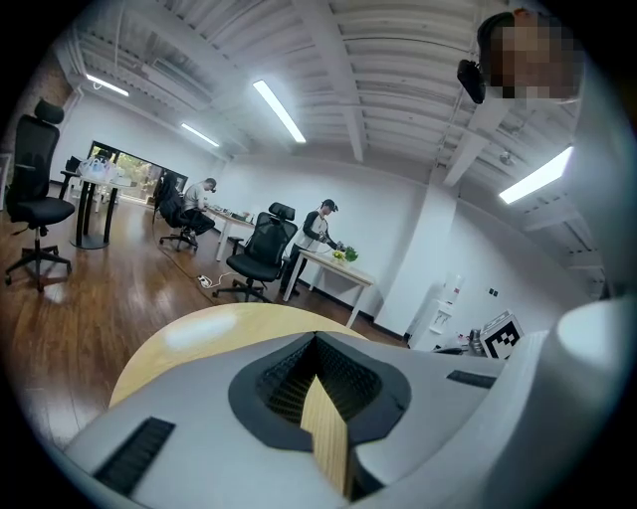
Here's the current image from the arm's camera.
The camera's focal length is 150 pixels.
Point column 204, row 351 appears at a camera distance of 0.20 metres.
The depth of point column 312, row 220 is 2.04 metres.
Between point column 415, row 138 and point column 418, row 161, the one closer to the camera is point column 415, row 138.
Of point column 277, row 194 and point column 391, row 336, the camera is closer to point column 391, row 336.
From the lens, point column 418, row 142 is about 1.71 metres away.
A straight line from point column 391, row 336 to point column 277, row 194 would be 3.58 metres long.
